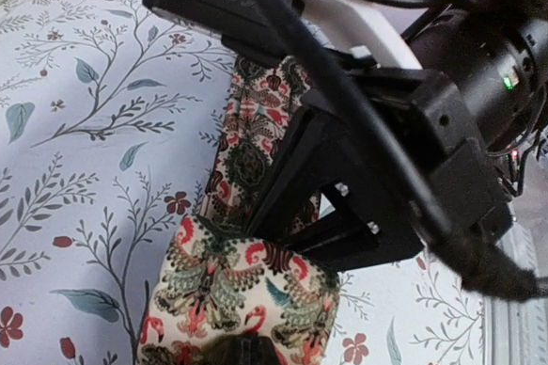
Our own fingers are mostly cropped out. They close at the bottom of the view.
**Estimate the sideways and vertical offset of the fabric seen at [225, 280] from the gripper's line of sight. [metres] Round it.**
Left by 0.01 meters, up by 0.02 meters.

